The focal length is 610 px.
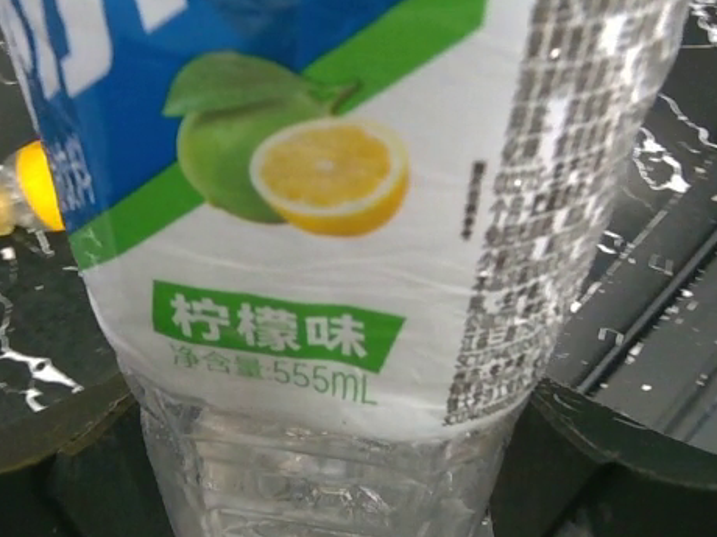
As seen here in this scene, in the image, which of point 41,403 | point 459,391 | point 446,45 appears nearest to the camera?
point 446,45

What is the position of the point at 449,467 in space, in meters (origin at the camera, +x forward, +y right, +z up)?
(0.094, 0.014, -0.031)

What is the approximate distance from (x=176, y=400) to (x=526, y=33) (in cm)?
6.7

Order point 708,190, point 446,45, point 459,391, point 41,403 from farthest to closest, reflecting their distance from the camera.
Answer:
point 708,190, point 41,403, point 459,391, point 446,45

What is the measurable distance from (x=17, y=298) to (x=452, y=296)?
0.333 meters

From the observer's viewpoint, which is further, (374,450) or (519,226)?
(374,450)

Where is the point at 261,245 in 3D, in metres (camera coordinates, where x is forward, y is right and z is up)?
(0.065, -0.011, 0.003)

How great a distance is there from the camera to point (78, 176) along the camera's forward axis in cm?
6.4

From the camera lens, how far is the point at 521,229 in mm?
65

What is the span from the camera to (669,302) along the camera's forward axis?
38.2 centimetres

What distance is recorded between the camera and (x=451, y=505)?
0.103 metres

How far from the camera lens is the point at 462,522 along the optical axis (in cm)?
10.9

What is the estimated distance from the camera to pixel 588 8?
52mm

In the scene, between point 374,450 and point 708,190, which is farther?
point 708,190

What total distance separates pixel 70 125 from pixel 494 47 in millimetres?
42

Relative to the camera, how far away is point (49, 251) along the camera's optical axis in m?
0.337

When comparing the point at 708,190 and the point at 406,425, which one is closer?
the point at 406,425

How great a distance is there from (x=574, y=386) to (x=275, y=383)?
1.084ft

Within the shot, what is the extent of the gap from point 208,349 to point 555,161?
0.156 feet

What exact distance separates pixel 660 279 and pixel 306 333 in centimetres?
36.6

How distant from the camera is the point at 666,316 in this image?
14.97 inches

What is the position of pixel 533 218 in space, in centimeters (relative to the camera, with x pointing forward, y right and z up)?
(6.4, 1.8, 0.5)

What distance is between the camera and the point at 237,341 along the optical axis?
0.249 feet
